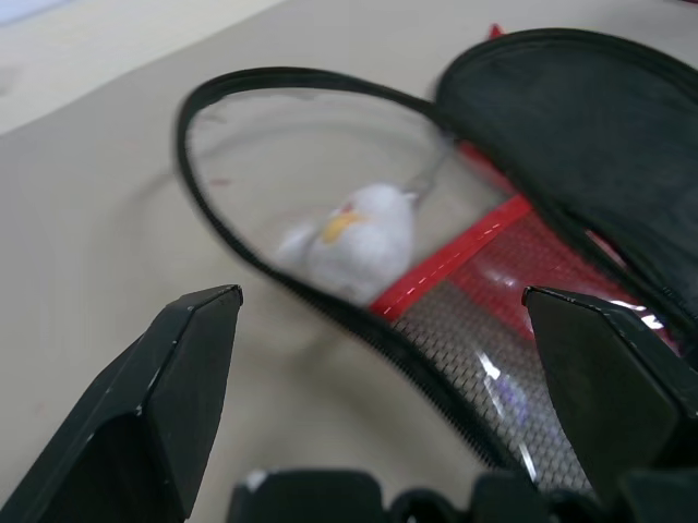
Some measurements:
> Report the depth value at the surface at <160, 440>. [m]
0.061
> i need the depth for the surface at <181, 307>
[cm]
7.7
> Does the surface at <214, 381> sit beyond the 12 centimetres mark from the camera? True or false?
False
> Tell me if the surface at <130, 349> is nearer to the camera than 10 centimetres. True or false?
True
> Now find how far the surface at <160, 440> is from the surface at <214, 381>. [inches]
0.7
